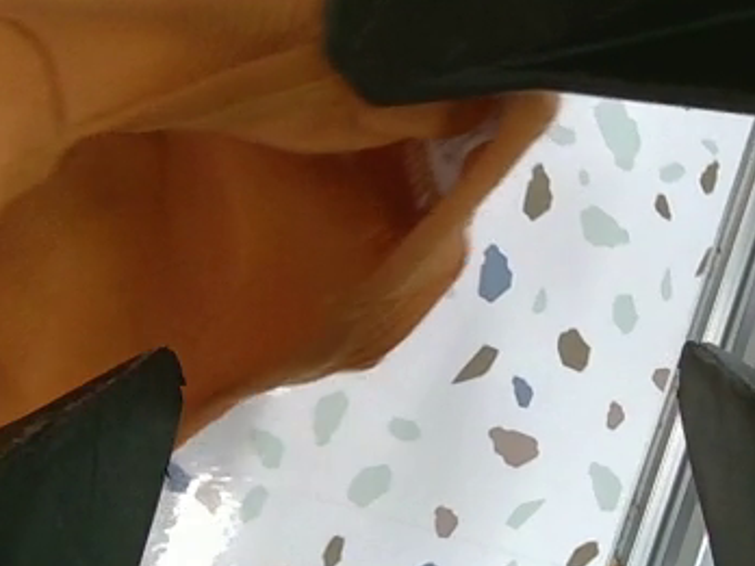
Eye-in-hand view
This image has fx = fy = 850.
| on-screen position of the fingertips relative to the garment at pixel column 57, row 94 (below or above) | Below |
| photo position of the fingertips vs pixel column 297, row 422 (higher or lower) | Higher |
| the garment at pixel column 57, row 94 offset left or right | Left: 6cm |
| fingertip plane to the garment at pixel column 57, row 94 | 3cm |
